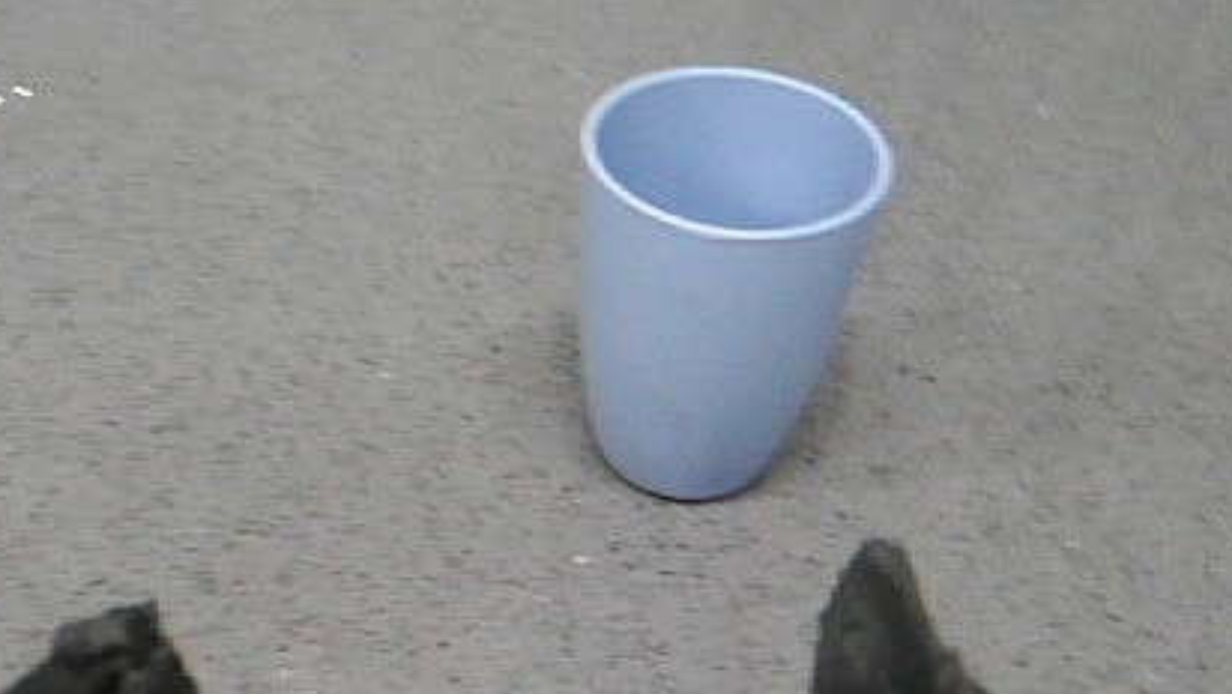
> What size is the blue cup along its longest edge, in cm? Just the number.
11.8
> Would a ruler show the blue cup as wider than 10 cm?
no
